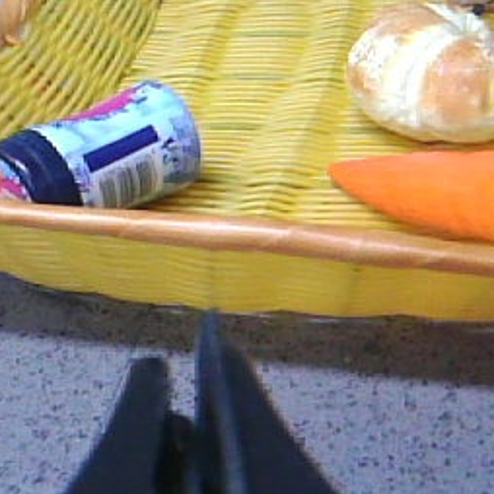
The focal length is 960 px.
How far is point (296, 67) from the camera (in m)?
0.497
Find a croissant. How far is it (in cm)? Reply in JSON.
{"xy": [440, 72], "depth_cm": 40.0}
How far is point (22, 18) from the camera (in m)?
0.464
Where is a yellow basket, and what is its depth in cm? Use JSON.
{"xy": [142, 228], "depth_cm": 29.8}
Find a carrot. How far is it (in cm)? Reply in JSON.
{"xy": [493, 197], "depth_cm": 31.7}
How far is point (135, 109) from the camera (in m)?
0.382
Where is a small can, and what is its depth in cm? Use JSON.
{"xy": [94, 148], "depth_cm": 36.3}
